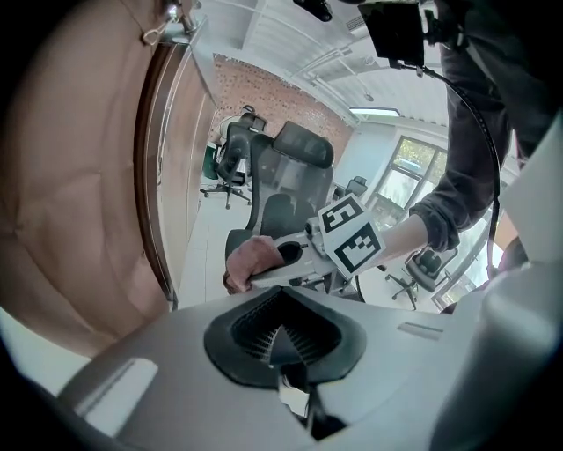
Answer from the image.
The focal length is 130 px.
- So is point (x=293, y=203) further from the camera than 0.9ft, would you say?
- yep
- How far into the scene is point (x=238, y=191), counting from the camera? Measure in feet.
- 7ft
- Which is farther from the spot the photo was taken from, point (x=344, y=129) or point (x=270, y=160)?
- point (x=344, y=129)
